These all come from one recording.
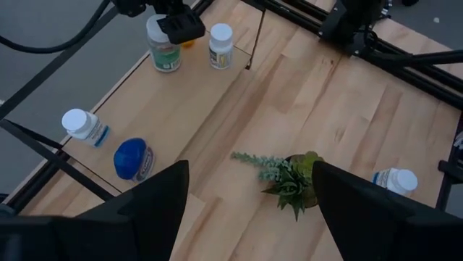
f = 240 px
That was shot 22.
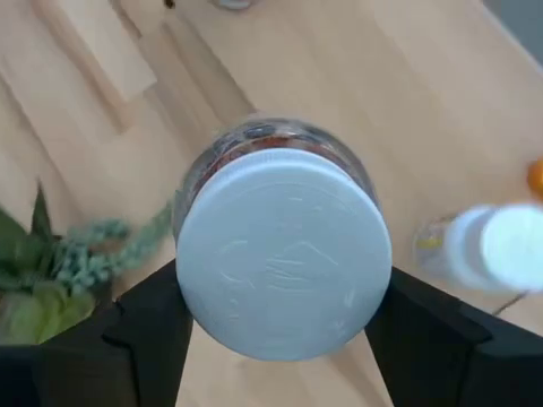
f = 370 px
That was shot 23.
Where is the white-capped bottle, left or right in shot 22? Left
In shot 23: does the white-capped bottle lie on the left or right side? Right
